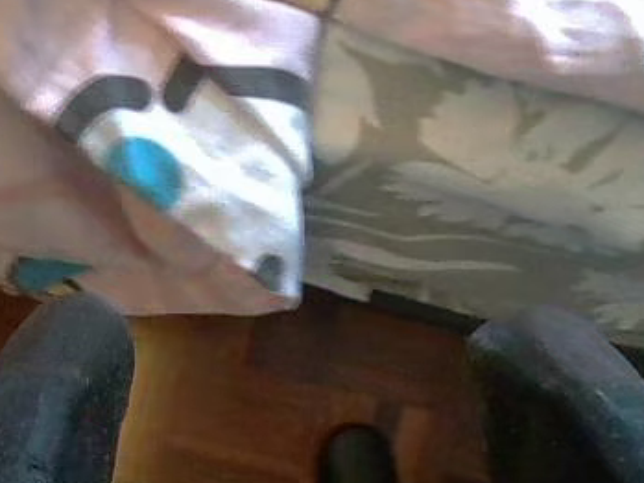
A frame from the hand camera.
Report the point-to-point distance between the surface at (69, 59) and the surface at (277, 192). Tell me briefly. ~7.7 centimetres
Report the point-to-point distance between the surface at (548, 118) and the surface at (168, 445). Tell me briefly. ~51.0 centimetres
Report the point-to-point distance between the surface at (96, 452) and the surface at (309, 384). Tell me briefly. ~60.3 centimetres
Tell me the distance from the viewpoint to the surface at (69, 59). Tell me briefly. 21.1 centimetres, roughly.
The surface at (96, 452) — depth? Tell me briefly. 7.6 centimetres, roughly.
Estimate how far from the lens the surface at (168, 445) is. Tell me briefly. Approximately 65.3 centimetres.
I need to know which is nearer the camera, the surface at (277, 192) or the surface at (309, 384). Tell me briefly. The surface at (277, 192) is the nearer one.
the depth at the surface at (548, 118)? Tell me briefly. 24.6 centimetres.
